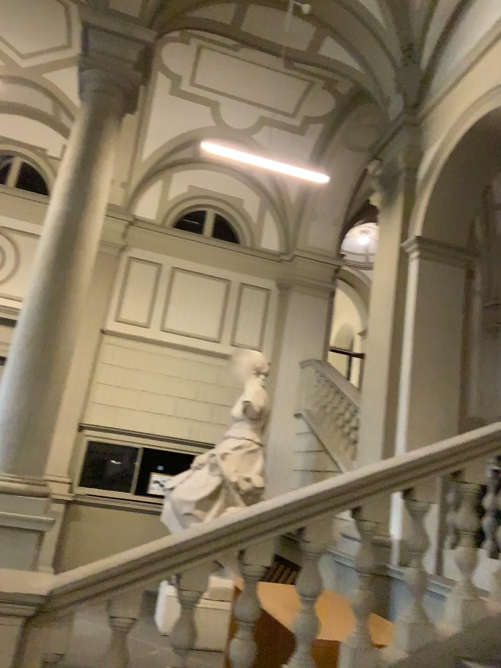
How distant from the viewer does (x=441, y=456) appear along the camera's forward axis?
9.18ft

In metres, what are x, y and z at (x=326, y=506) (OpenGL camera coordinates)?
(0.36, -0.84, -2.68)

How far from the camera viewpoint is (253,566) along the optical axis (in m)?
2.51

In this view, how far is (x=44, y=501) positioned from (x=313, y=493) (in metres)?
2.78

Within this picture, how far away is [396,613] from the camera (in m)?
2.69

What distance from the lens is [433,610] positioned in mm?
2676

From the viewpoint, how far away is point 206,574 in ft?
7.99

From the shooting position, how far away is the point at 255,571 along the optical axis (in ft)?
8.30

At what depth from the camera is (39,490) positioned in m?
4.48

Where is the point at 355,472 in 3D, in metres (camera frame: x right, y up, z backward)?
(0.50, -0.67, -2.69)

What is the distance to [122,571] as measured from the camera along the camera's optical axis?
7.56 ft

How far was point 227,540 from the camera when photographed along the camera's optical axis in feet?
8.05

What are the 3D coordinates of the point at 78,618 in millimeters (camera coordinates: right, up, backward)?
(-702, -1159, -2258)

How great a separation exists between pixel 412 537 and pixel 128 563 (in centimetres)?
138
